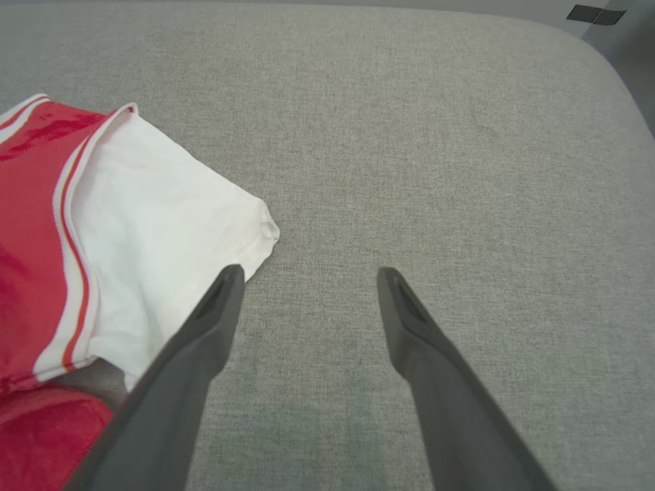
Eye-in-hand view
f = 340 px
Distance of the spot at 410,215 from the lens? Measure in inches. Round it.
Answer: about 8 in
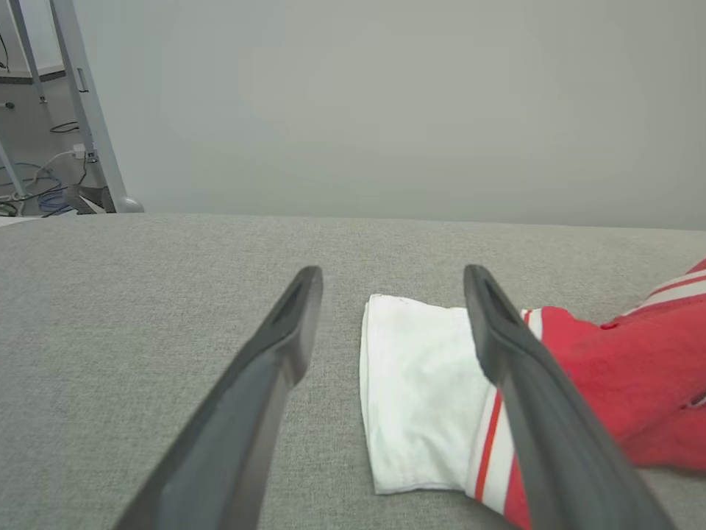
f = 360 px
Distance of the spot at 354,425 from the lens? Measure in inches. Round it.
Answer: about 8 in
